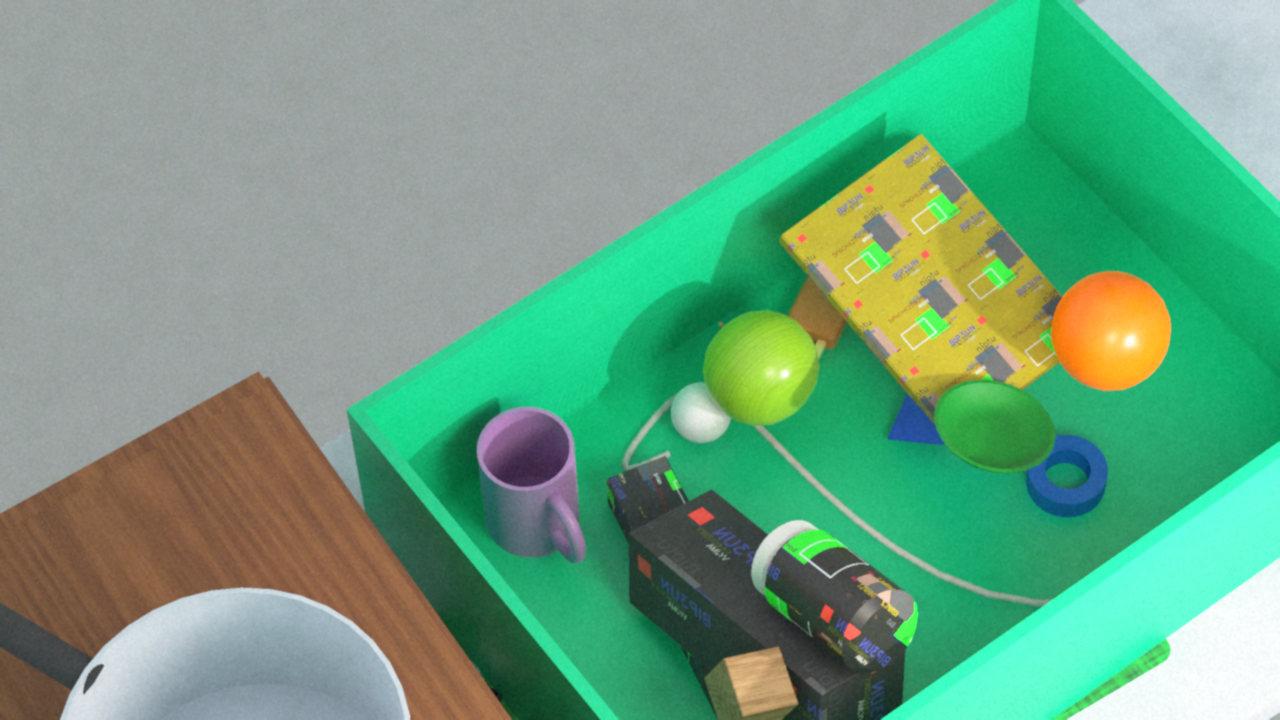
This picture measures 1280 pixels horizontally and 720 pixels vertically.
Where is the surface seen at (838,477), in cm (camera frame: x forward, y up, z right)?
(245.5, -8.3, 14.0)

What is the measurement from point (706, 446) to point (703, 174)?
1.209m

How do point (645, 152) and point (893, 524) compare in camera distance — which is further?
point (645, 152)

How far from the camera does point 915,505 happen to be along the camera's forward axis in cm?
244.1

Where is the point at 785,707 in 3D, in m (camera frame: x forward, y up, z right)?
(2.228, -0.223, 0.093)

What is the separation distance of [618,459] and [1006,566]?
28.4 centimetres

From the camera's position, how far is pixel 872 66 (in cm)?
372.1

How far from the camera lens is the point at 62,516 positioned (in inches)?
84.83

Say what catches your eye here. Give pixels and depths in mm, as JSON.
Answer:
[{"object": "bowl", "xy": [994, 426], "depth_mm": 2357}]

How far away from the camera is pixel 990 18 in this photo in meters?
2.457

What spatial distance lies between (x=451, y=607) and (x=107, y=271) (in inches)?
53.06

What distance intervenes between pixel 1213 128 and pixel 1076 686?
49.9 centimetres

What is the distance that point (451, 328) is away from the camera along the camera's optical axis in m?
3.558

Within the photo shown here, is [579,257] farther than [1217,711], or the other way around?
[579,257]

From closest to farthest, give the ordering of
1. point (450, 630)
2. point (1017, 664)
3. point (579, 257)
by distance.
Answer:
1. point (1017, 664)
2. point (450, 630)
3. point (579, 257)

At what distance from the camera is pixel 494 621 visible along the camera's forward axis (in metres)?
2.270

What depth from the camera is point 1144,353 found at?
7.629 ft

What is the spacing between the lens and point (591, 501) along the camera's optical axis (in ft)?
8.034
